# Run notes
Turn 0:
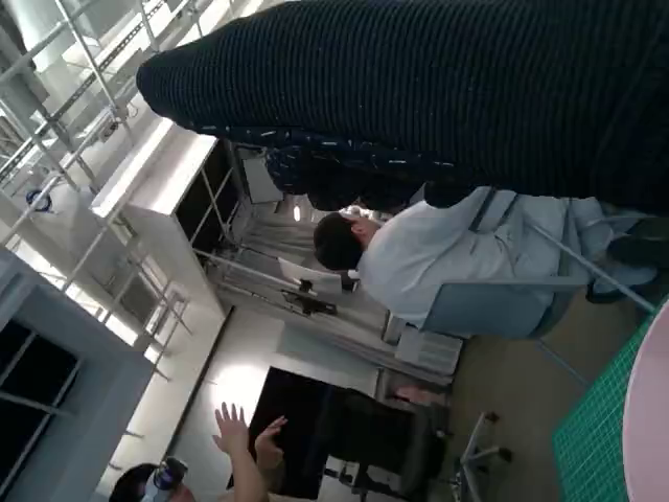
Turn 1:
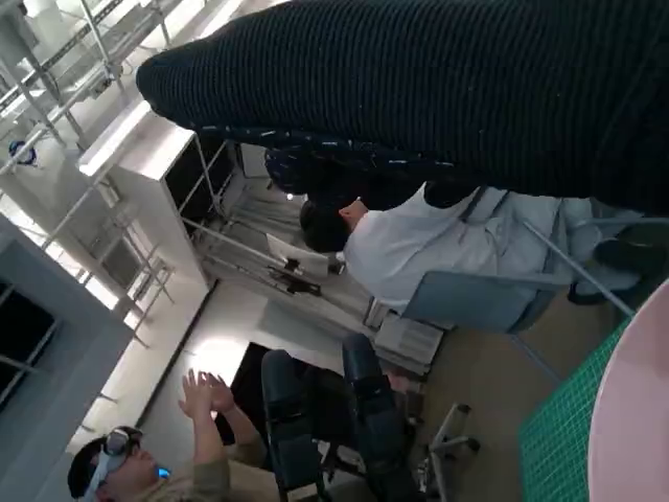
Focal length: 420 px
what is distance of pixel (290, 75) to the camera 0.078m
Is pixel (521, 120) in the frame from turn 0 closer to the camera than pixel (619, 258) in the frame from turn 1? yes
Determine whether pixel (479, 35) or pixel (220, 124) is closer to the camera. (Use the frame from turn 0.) pixel (479, 35)
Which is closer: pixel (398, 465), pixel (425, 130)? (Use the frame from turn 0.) pixel (425, 130)
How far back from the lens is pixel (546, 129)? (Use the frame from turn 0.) 0.072m
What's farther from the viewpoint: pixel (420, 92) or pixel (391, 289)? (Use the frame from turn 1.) pixel (391, 289)
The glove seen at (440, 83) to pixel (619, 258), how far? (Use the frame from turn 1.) 1.357m
